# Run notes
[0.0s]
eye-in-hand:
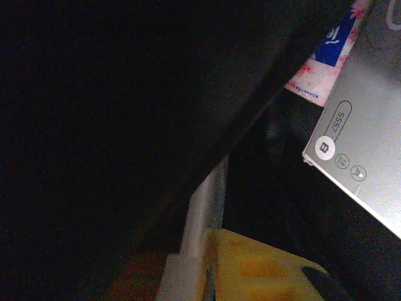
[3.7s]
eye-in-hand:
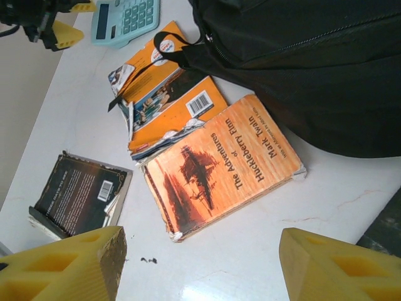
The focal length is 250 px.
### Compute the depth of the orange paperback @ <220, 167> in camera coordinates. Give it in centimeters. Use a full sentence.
The camera is separated from the orange paperback @ <220, 167> by 28.6 centimetres.

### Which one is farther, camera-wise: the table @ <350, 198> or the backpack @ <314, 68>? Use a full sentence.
Of the table @ <350, 198> and the backpack @ <314, 68>, the one sitting further away is the table.

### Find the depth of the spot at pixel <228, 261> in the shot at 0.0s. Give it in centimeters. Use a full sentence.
From the look of it, the spot at pixel <228, 261> in the shot at 0.0s is 6.6 centimetres from the camera.

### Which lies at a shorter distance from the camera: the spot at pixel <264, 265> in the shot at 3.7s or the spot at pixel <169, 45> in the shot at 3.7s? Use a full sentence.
Comparing how far the spot at pixel <264, 265> in the shot at 3.7s and the spot at pixel <169, 45> in the shot at 3.7s are from the camera, the nearer is the spot at pixel <264, 265> in the shot at 3.7s.

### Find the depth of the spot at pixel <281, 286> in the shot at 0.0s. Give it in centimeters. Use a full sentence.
The scene depth at the spot at pixel <281, 286> in the shot at 0.0s is 5.9 centimetres.

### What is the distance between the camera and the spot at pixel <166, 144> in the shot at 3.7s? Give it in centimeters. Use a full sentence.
The spot at pixel <166, 144> in the shot at 3.7s sits 34.6 centimetres from the camera.

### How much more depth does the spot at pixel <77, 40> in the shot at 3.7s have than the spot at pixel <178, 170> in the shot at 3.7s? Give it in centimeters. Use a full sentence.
How much farther the spot at pixel <77, 40> in the shot at 3.7s is than the spot at pixel <178, 170> in the shot at 3.7s from the camera: 17.0 centimetres.

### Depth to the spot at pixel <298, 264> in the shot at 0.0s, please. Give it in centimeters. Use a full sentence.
Relative to the camera, the spot at pixel <298, 264> in the shot at 0.0s sits at a depth of 6.5 centimetres.

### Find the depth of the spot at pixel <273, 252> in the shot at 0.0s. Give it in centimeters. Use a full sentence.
The range from the camera to the spot at pixel <273, 252> in the shot at 0.0s is 7.2 centimetres.

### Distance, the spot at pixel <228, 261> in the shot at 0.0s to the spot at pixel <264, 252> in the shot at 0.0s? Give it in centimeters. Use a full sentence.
A string stretched from the spot at pixel <228, 261> in the shot at 0.0s to the spot at pixel <264, 252> in the shot at 0.0s would measure 1.3 centimetres.

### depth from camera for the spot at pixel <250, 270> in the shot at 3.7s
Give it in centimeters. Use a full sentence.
The spot at pixel <250, 270> in the shot at 3.7s has a depth from the camera of 25.6 centimetres.

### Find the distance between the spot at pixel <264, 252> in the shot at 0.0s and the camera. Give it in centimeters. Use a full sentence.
The spot at pixel <264, 252> in the shot at 0.0s sits 7.2 centimetres from the camera.

